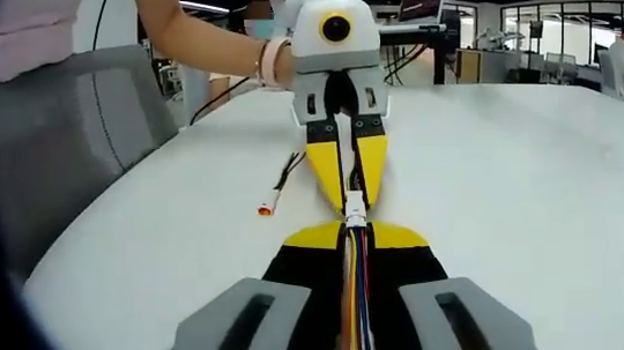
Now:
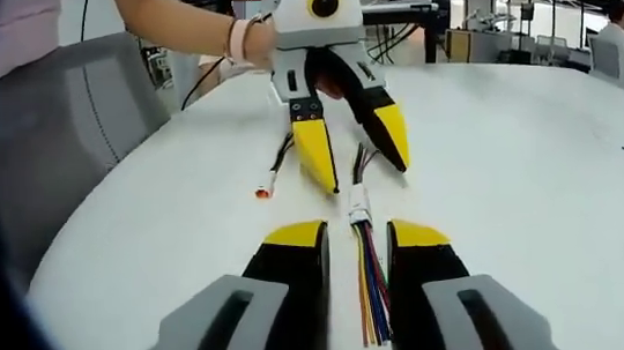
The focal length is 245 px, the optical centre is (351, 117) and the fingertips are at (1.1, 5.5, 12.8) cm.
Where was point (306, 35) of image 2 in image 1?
[321, 59]
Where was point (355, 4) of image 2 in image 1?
[368, 27]
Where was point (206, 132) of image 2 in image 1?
[214, 147]
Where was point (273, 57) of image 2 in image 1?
[294, 80]
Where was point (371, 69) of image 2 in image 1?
[375, 91]
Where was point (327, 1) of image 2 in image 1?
[339, 25]
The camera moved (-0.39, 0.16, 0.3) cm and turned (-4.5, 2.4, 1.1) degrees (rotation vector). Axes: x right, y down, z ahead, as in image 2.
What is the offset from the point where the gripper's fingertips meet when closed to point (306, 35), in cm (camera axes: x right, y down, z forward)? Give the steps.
Same point in image 1: (321, 59)
Lens distortion: small
Without the rotation = (321, 59) rotated by (4.5, -2.4, -1.1) degrees = (308, 39)
Parallax in y = 39 − 35 = 4 px, too small to triangulate
Estimated depth ≈ 20.0 cm
Right of the camera ≈ -3.8 cm
Down from the camera ≈ -7.0 cm
From the fingertips = (right, down, depth) − fingertips = (-3.8, -7.0, 20.0) − (1.1, 5.5, 12.8) = (-4.9, -12.5, 7.2) cm
Would the fingertips close on that exact spot? no
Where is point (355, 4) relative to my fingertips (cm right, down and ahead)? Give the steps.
Same point in image 1: (368, 27)
Lens distortion: small
Without the rotation = (368, 27) rotated by (4.5, -2.4, -1.1) degrees = (356, 4)
Parallax in x = 356 − 355 = 1 px, too small to triangulate
Estimated depth ≈ 19.7 cm
Right of the camera ≈ 0.3 cm
Down from the camera ≈ -9.8 cm
From the fingertips = (right, down, depth) − fingertips = (0.3, -9.8, 19.7) − (1.1, 5.5, 12.8) = (-0.8, -15.3, 6.9) cm
Would the fingertips close on that exact spot? no
